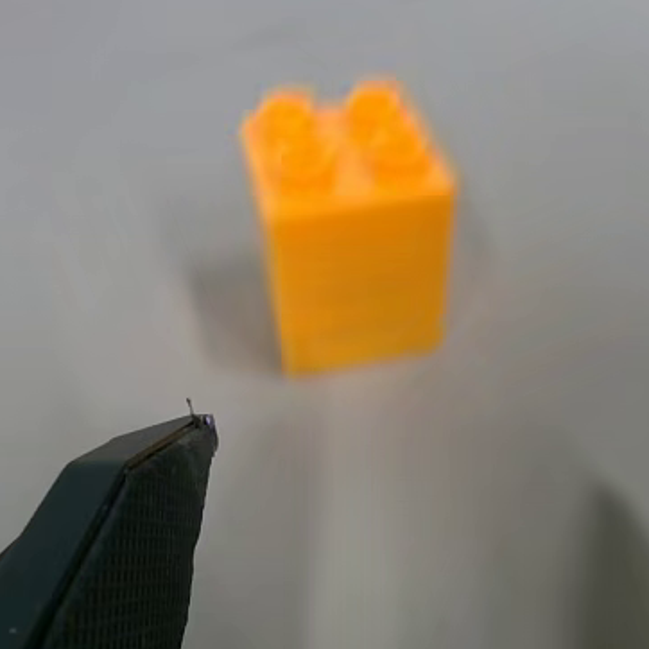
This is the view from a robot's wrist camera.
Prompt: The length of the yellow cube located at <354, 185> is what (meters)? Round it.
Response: 0.05

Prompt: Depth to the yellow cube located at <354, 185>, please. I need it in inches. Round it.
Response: 4

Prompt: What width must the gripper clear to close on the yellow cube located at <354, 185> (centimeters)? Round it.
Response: 3

